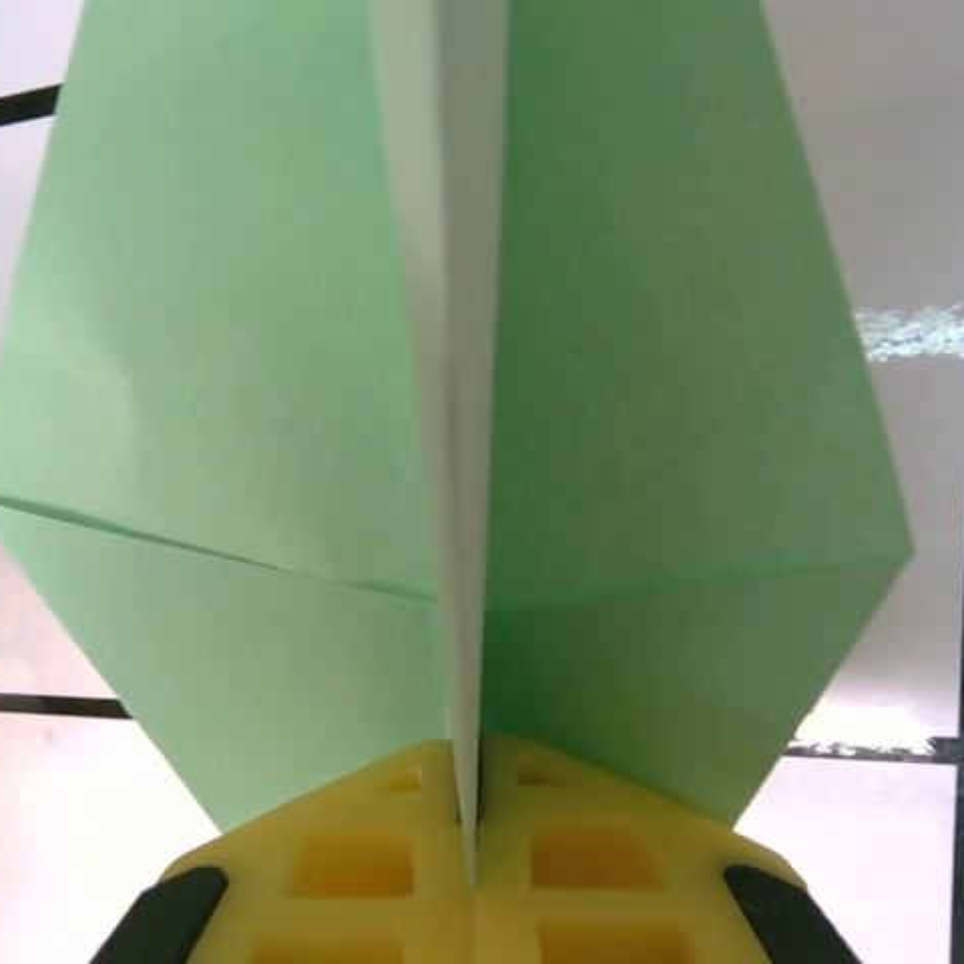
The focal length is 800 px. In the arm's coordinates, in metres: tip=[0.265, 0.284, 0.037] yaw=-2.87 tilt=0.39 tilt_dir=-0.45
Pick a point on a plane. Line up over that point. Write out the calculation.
Plane: pixel (655, 362)
Spot straight below the gripper: (523, 683)
Gap right in the picture ≈ 0.020 m
Gap up in the picture ≈ 0.048 m
Picture right, in the arm's axes = (cos(yaw), sin(yaw)) = (cos(-2.87), sin(-2.87)) = (-0.963, -0.268)
Picture up, in the arm's axes = (-sin(yaw), cos(yaw)) = (0.268, -0.963)
Move = gap right × picture right + gap up × picture up = 0.020 × (-0.963, -0.268) + 0.048 × (0.268, -0.963) = (-0.006, -0.052) m
New position = tip + move = (0.265, 0.284) + (-0.006, -0.052) = (0.259, 0.232) m
Length of the move = √((-0.006)² + (-0.052)²) = 0.052 m
Lined up before moving (within 0.02 m)? 0.052 ≥ 0.02, so no
